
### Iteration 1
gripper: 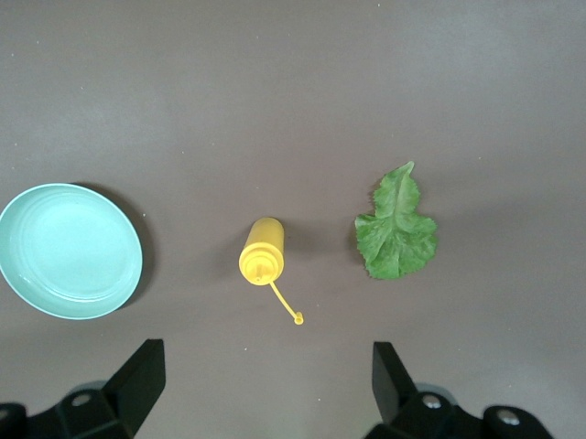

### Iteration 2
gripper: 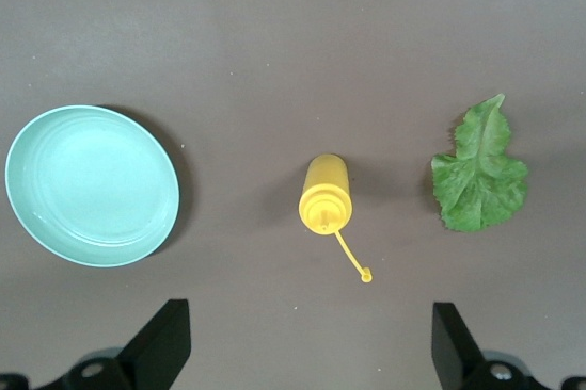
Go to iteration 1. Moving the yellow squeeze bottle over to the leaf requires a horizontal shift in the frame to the right.
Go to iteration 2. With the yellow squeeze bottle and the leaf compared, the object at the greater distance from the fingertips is the leaf.
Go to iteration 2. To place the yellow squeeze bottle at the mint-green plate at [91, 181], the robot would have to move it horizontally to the left in the image.
